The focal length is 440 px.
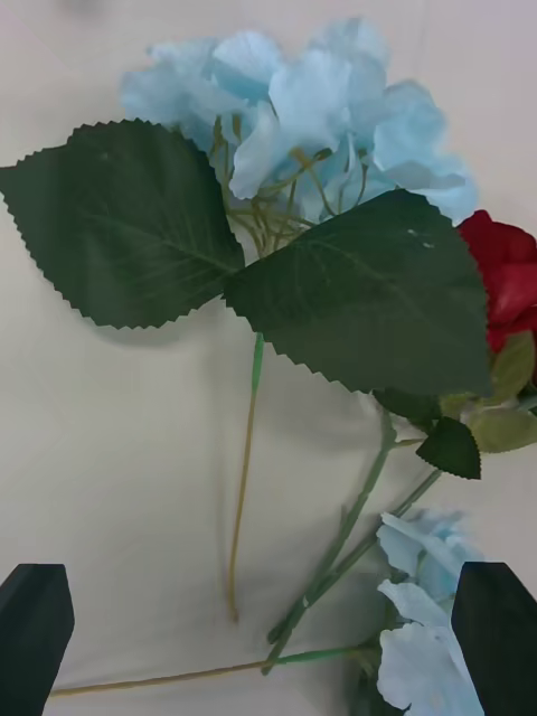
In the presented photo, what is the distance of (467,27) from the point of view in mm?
262

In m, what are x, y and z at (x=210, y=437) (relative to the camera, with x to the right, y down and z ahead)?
(-0.030, 0.044, 0.243)

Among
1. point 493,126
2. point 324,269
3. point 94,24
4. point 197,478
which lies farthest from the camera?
point 493,126

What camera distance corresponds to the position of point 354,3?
23.3 cm

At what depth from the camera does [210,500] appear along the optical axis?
0.818 feet

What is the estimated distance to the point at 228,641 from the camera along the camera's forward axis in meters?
0.27

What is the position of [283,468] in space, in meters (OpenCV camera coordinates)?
(0.011, 0.066, 0.264)

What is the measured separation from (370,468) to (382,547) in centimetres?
5.0

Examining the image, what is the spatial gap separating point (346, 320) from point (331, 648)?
0.27m

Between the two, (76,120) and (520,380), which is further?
(520,380)

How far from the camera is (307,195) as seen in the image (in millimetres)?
179

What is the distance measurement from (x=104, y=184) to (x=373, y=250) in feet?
0.39

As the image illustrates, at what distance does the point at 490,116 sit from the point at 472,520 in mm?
287

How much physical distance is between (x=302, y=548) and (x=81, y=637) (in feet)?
0.44

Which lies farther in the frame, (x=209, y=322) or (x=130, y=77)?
(x=209, y=322)

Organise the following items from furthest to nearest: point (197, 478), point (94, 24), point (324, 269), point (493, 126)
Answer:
point (493, 126), point (197, 478), point (94, 24), point (324, 269)

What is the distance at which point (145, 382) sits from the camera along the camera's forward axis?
0.23 m

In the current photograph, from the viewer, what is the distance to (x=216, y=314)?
0.763ft

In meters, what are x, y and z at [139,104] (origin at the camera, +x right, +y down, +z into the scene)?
(-0.053, -0.106, 0.180)

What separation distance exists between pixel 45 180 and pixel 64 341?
7.2 centimetres

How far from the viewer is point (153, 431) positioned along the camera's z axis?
9.07 inches

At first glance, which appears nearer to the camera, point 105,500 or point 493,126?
point 105,500

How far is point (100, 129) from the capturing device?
0.624ft
